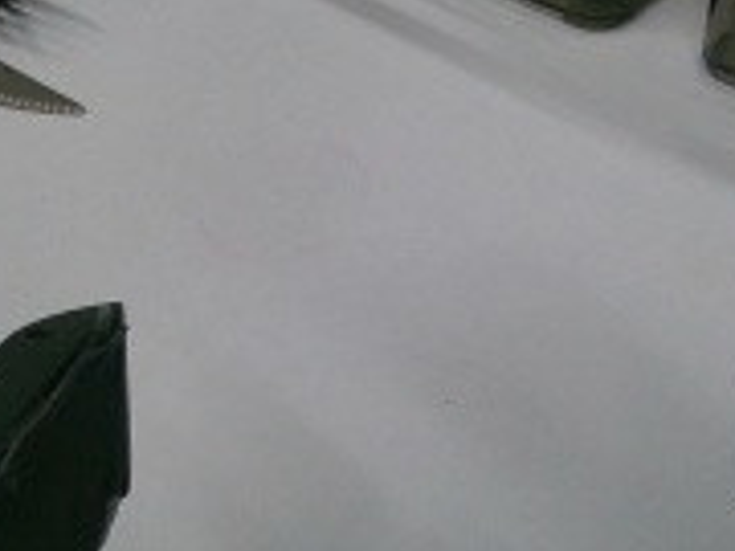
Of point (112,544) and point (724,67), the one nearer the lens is point (112,544).
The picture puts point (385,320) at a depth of 172 millimeters.
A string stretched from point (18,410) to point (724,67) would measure 187 millimeters.
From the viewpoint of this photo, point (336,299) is 178 millimeters away.
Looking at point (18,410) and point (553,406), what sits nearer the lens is point (18,410).
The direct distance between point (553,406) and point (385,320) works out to 37 millimeters.
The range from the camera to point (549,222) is 184 millimeters.
